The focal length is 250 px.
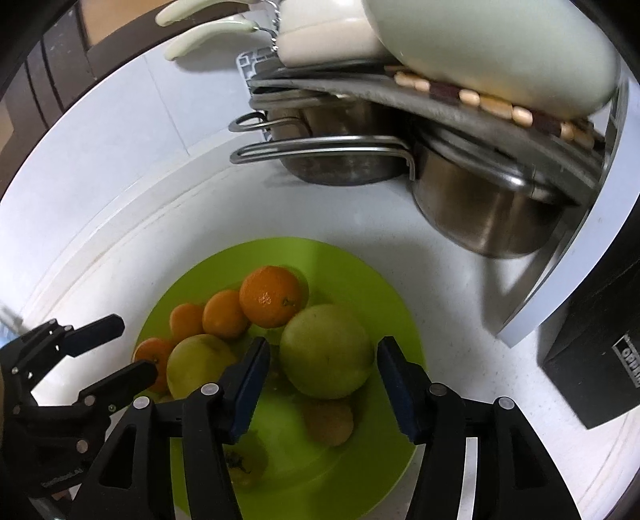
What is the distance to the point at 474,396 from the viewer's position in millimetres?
120

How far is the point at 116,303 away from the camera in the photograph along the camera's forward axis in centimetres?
22.5

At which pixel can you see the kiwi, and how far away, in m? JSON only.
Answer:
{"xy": [330, 422], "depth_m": 0.110}

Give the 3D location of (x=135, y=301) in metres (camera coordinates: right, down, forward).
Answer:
(-0.213, 0.031, 0.219)

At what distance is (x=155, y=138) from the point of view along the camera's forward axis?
262mm

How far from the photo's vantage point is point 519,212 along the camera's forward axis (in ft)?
0.420

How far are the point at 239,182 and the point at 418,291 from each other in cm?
27.3

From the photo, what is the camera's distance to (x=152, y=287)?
0.226 m

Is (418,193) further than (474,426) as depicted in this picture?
Yes

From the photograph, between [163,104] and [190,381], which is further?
[163,104]

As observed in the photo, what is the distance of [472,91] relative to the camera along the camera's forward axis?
0.073 metres

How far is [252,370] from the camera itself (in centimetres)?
9.3

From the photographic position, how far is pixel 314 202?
0.826 ft

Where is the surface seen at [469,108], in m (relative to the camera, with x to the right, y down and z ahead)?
(0.062, -0.071, 0.073)

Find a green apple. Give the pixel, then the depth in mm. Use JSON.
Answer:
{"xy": [326, 352], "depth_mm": 111}

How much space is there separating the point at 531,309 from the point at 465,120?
9.1 centimetres

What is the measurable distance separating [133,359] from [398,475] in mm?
181

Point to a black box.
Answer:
(592,352)

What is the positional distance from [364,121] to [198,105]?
25.9cm
